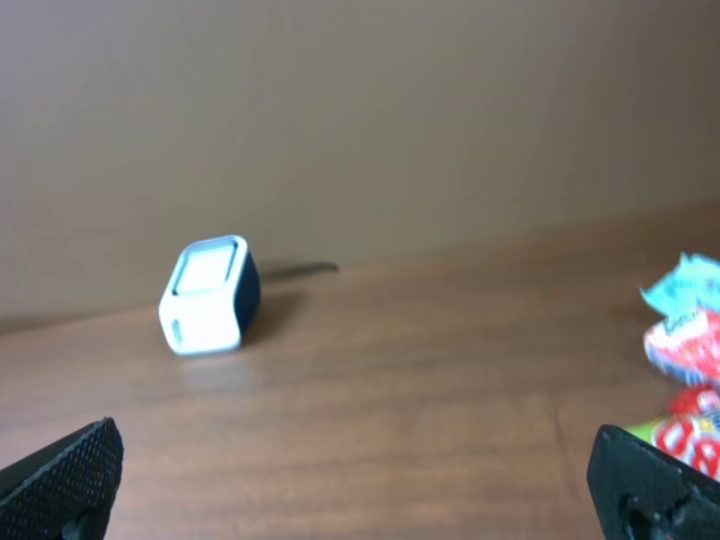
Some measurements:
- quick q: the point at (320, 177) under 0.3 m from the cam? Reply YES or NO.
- NO
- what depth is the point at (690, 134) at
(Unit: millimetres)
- 551 mm
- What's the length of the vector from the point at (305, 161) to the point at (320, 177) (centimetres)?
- 2.7 cm
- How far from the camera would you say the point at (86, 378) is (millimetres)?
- 552 mm
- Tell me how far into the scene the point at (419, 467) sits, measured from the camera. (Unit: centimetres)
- 32.8 cm
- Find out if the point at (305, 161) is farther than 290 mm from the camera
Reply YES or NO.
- YES
